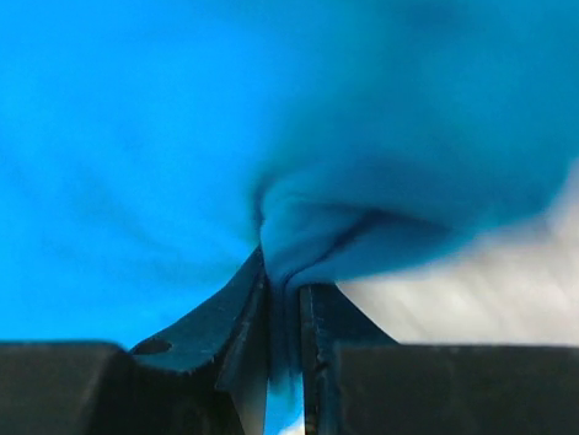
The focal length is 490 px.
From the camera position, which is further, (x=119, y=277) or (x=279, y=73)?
(x=119, y=277)

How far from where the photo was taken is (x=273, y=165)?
0.142 m

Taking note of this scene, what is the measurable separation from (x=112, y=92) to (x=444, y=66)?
9.3cm

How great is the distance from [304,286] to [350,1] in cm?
7.1

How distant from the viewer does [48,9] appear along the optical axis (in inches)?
5.08

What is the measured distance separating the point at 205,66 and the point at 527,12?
8.3 centimetres

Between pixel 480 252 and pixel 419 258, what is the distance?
2.0 centimetres

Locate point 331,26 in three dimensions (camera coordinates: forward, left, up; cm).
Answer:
(12.2, -1.1, 4.9)

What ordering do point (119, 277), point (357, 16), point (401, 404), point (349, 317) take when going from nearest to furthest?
point (401, 404), point (349, 317), point (357, 16), point (119, 277)

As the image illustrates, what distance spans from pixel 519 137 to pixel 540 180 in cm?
1.6

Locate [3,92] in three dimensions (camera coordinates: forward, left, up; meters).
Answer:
(0.144, 0.085, 0.037)

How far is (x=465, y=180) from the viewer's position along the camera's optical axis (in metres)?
0.140

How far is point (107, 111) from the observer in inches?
5.61

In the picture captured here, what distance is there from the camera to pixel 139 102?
0.456 feet

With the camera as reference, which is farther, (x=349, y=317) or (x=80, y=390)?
(x=349, y=317)

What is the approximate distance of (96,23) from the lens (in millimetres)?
130

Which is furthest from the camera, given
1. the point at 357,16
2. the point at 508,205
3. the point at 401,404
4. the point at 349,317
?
the point at 508,205

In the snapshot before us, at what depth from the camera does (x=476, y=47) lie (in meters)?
0.121

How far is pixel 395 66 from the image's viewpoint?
127 mm

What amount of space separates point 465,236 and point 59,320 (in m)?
0.154

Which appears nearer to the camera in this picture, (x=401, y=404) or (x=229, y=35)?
(x=401, y=404)

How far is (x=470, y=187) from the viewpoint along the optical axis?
0.141m

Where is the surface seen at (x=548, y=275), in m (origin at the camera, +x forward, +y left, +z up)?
(0.160, -0.088, -0.020)
